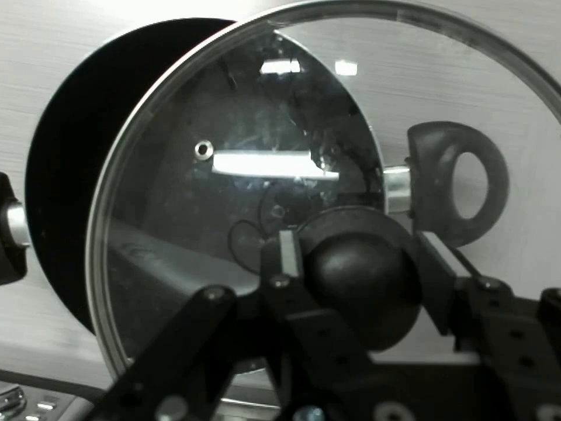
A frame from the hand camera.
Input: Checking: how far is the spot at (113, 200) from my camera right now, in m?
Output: 0.200
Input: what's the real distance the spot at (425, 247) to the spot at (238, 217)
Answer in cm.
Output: 8.3
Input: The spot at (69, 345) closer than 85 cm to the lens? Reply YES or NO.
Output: YES.
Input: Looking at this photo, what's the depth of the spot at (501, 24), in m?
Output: 0.342
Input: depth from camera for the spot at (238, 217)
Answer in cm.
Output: 19.6
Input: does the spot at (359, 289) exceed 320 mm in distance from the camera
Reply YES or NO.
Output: NO.
